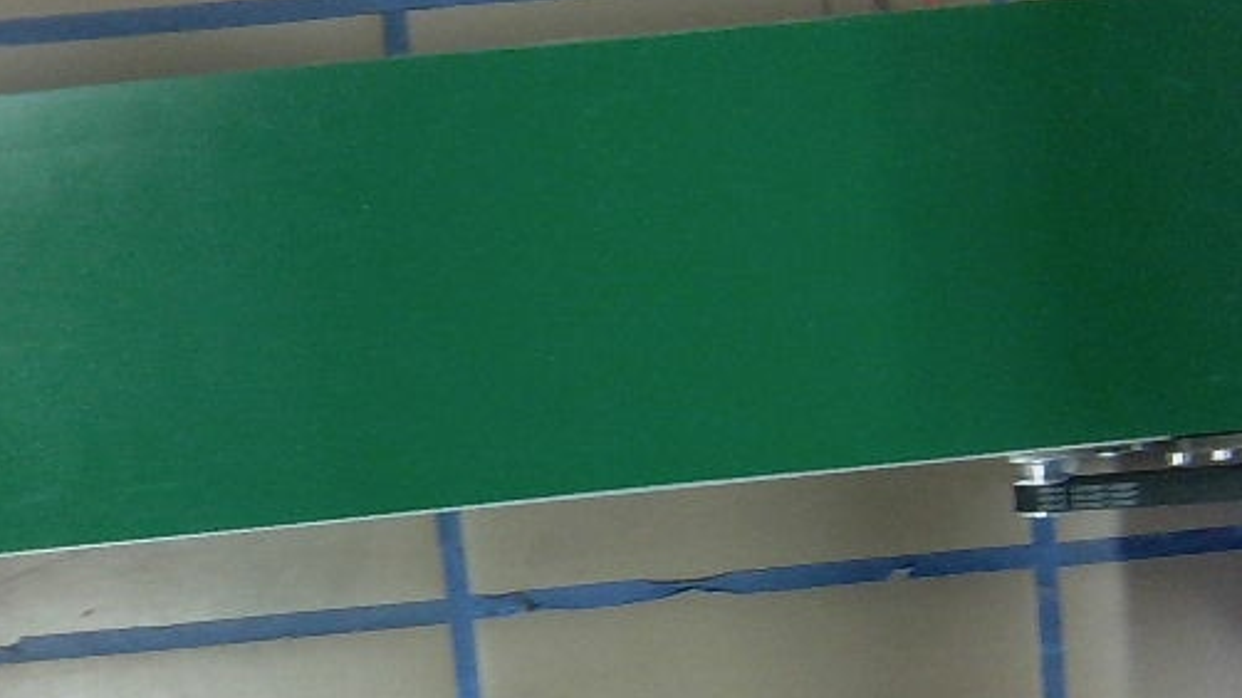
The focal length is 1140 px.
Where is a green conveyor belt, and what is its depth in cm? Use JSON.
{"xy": [97, 315], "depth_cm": 36.9}
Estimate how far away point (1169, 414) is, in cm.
38.0
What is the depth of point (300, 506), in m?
0.375
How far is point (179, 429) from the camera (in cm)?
37.3
